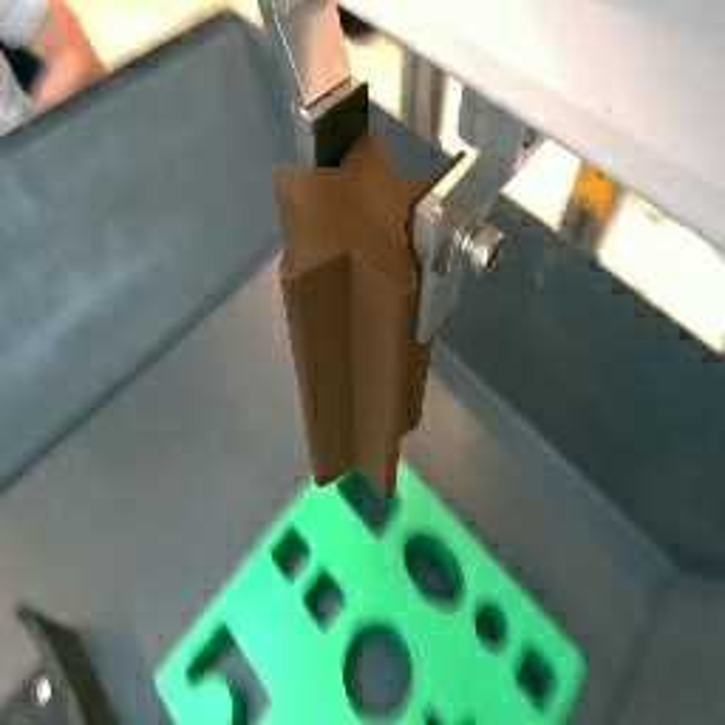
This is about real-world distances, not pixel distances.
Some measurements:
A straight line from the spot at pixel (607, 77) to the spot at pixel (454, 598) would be 38 centimetres long.
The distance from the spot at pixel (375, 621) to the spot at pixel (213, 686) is 13 centimetres.
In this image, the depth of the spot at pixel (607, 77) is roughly 6 centimetres.
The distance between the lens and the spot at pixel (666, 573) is 40 centimetres.
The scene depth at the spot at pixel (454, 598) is 39 centimetres.
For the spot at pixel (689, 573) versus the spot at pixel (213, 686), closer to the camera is the spot at pixel (213, 686).
